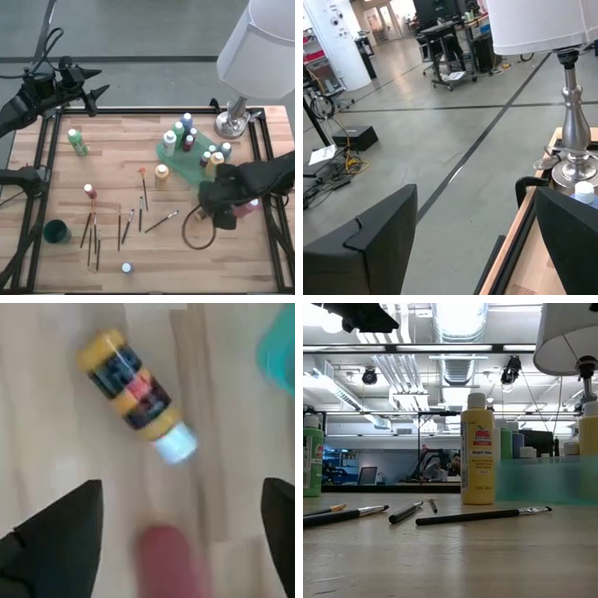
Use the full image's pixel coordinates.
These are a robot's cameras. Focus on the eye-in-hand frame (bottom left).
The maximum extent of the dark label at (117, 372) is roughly 0.03m.
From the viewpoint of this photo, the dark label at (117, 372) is 0.25m away.
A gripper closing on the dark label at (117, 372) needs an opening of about 0.02m.
